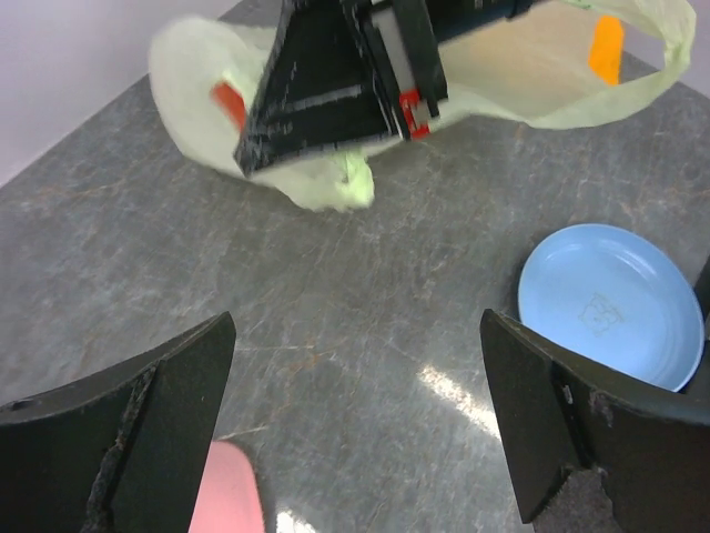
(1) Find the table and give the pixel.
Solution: 333,323
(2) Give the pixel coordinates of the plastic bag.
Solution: 333,184
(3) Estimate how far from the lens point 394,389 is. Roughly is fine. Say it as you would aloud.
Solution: four hundred forty-two millimetres
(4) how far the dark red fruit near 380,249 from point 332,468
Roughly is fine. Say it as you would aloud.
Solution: not in frame
